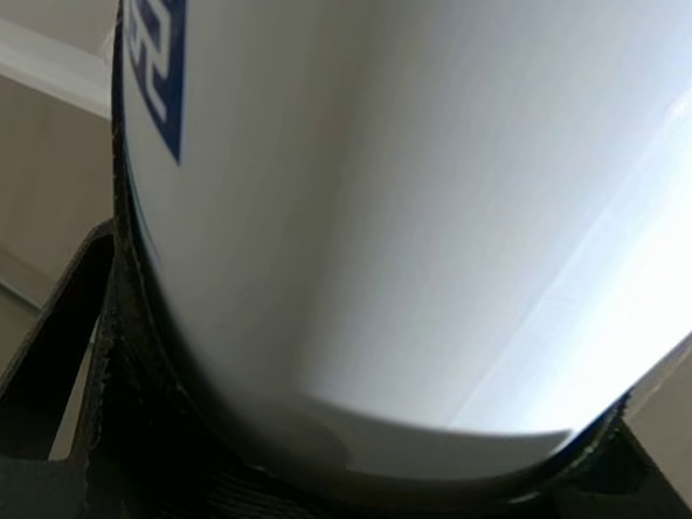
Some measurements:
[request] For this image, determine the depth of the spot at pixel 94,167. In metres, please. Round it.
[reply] 0.62 metres or so.
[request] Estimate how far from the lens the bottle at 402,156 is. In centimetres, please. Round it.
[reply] 5 centimetres, roughly.
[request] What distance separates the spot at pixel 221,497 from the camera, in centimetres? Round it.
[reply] Estimated at 8 centimetres.
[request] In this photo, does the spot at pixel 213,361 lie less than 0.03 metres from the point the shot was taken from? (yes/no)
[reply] No
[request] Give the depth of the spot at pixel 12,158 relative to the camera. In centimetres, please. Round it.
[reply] Around 64 centimetres.
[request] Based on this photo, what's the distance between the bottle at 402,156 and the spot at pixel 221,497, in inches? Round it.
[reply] ~2 inches
